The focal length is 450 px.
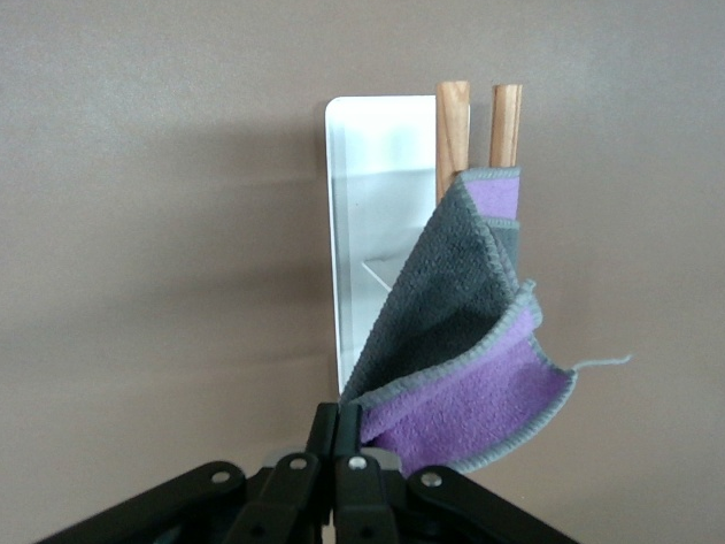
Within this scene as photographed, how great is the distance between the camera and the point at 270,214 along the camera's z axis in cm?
31.6

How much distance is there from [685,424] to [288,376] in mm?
471

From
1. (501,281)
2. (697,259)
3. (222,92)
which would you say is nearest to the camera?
(501,281)

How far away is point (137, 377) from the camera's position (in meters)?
0.33

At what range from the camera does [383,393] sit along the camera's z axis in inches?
5.99

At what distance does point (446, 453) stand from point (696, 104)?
15.78 inches

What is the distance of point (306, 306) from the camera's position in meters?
0.34

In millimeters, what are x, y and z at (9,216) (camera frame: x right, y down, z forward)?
(-218, -34, 275)

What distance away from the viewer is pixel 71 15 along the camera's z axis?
25.4cm

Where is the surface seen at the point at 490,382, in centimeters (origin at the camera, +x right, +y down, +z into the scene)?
(4.8, 4.1, 16.5)

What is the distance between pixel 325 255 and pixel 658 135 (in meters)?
0.31

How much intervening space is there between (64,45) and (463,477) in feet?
1.00

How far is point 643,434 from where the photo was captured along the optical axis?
1.624 feet

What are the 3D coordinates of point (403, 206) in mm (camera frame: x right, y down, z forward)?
(31, -49, 335)

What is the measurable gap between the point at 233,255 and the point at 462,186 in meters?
0.18

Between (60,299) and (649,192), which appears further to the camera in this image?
(649,192)

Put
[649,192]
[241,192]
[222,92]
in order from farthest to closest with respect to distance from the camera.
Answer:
[649,192] → [241,192] → [222,92]

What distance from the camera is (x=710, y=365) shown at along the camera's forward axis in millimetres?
489

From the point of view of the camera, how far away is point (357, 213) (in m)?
0.33

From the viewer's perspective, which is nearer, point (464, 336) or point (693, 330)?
point (464, 336)

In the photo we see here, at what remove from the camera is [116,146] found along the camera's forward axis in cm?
27.9

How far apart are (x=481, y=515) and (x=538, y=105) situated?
0.33 m

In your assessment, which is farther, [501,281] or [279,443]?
[279,443]
